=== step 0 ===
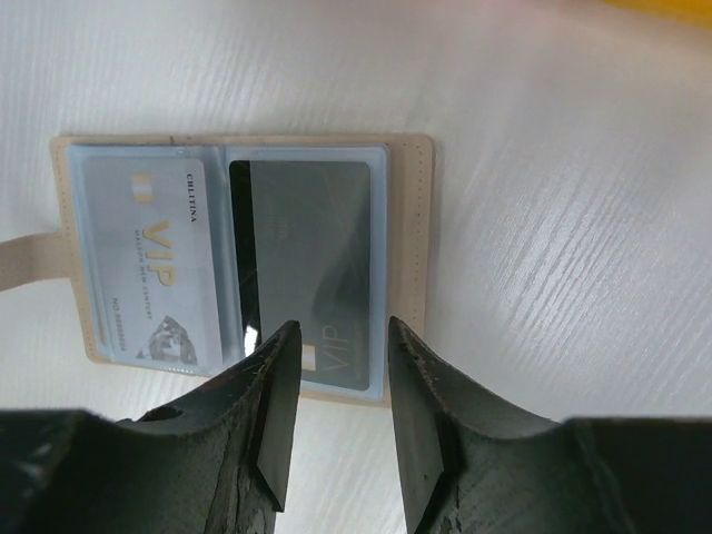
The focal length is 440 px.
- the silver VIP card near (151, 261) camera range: 18.4 centimetres
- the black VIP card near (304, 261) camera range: 16.4 centimetres
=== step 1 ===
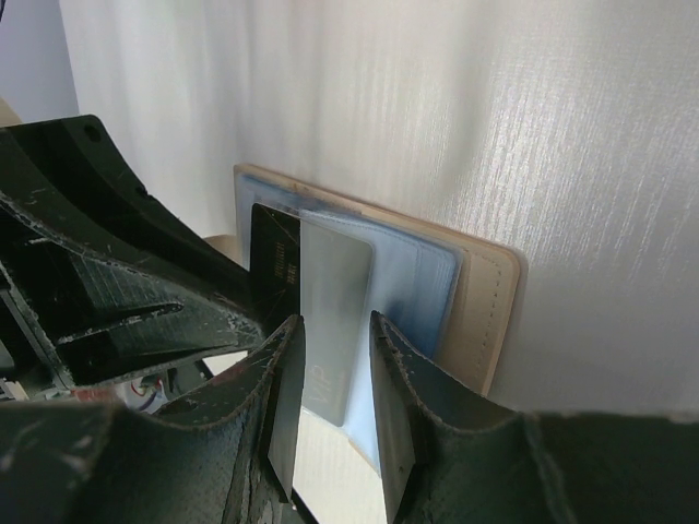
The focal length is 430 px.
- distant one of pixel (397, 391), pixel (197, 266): pixel (197, 266)
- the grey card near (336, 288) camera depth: 16.4 centimetres
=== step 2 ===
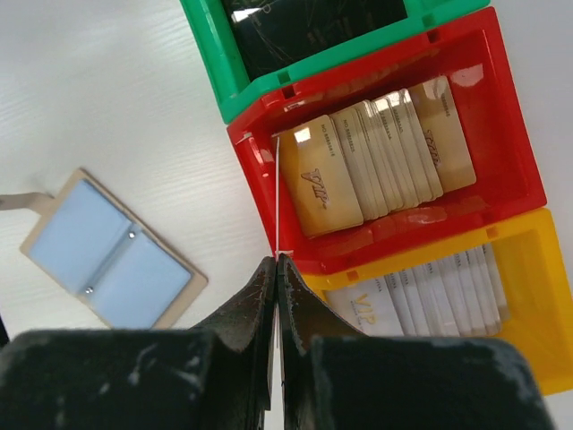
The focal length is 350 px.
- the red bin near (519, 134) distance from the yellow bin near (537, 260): 8.0 centimetres
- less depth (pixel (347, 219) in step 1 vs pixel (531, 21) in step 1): pixel (531, 21) in step 1
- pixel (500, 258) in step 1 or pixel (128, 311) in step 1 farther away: pixel (128, 311) in step 1
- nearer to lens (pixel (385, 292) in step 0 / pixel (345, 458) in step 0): pixel (385, 292) in step 0
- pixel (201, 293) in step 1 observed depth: 16.4 centimetres
